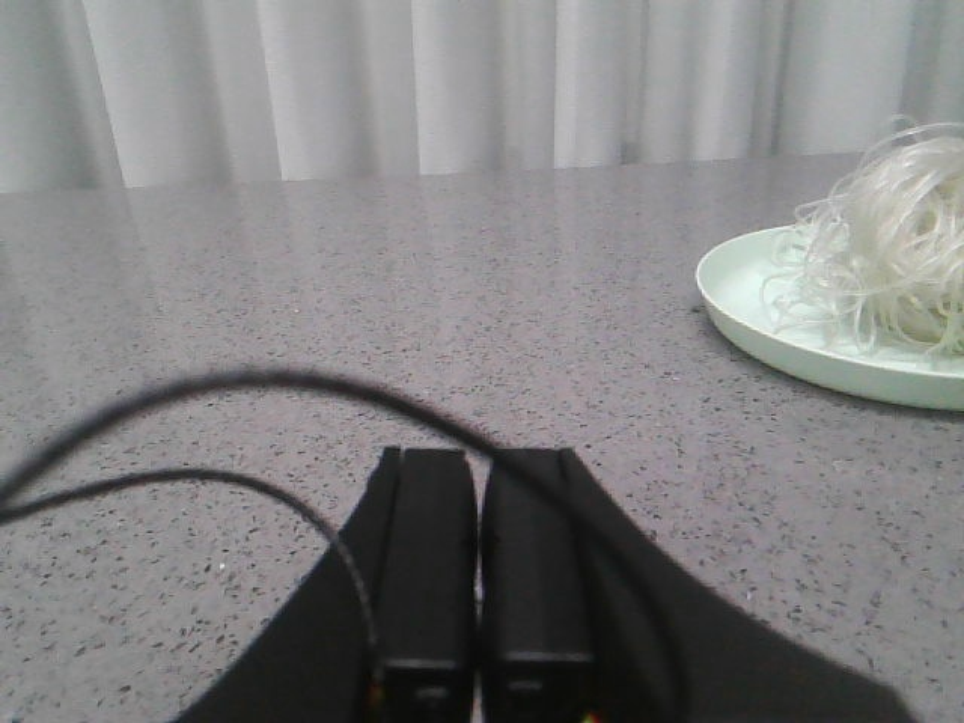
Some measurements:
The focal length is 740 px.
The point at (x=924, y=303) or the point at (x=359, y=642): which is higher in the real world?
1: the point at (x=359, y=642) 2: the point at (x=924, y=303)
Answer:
1
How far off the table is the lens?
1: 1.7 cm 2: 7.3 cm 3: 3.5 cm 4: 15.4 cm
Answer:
4
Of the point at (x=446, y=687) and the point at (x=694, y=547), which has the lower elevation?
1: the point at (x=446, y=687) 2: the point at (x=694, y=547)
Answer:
2
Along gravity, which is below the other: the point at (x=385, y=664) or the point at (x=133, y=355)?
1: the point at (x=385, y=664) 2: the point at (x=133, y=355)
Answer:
2
